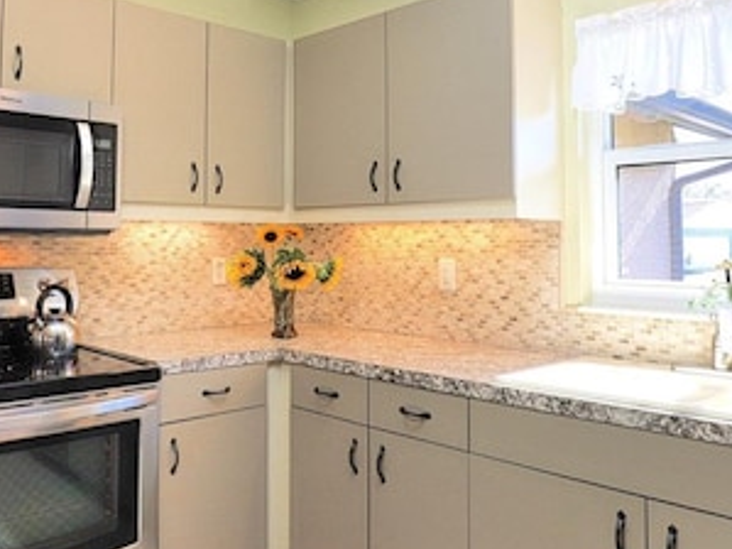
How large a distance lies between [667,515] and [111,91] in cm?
202

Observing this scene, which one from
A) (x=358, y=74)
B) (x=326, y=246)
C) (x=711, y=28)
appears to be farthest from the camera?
(x=326, y=246)

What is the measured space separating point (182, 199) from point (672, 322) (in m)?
1.65

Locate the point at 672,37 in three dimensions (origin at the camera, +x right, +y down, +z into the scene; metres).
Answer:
(0.91, -0.72, 2.36)

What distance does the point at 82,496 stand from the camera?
2125mm

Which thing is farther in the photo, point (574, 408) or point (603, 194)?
point (603, 194)

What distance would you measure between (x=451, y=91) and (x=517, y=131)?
10.6 inches

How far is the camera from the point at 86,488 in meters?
2.14

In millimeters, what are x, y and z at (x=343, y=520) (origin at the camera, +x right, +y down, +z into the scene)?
(-85, 773, 2513)

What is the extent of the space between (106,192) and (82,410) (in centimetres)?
72

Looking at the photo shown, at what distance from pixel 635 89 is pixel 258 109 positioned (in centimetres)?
138

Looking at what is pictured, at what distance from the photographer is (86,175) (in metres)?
2.29

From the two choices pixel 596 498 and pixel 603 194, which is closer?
pixel 596 498

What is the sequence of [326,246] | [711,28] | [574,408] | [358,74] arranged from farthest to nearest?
1. [326,246]
2. [358,74]
3. [711,28]
4. [574,408]

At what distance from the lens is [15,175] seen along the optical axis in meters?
2.16

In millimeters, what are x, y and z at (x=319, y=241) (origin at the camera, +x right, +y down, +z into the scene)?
(-220, -156, 3413)

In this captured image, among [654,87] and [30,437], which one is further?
[654,87]

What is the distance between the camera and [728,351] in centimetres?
219

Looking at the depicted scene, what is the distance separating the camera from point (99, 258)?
2745mm

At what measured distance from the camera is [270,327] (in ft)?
10.8

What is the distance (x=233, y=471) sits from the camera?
2533 millimetres

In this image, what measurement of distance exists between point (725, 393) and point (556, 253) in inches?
28.1

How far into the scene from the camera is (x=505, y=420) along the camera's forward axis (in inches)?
81.7
